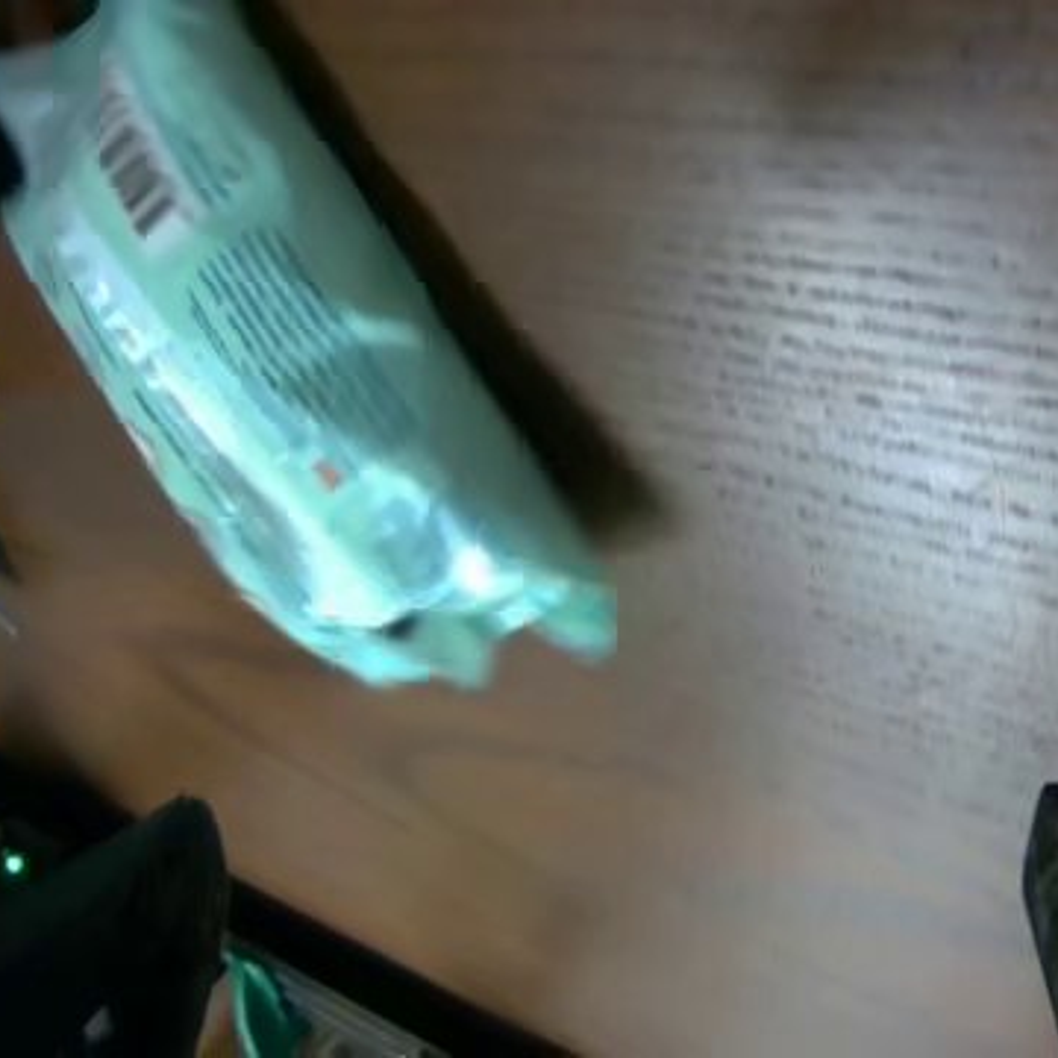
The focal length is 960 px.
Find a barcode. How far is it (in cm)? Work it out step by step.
Pixel: (142, 180)
Edges: (100, 97), (172, 235)
Apparent size = √((172 - 100)² + (235 - 97)²) = 156 px
Physical size ≈ 2.4 cm
Depth = focal length × physical size / apparent size = 960 × 2.4 / 156 = 14.8 cm
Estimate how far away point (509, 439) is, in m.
0.163
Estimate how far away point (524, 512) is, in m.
0.160
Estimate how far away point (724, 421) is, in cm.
14.8
